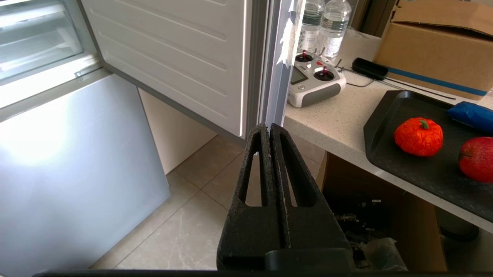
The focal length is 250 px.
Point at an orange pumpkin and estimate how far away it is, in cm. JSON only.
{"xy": [419, 136], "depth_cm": 44.8}
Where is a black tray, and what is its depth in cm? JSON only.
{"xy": [389, 127], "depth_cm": 53.5}
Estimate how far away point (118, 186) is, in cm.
97.3
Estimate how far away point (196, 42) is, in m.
0.422
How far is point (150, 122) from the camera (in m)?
1.039
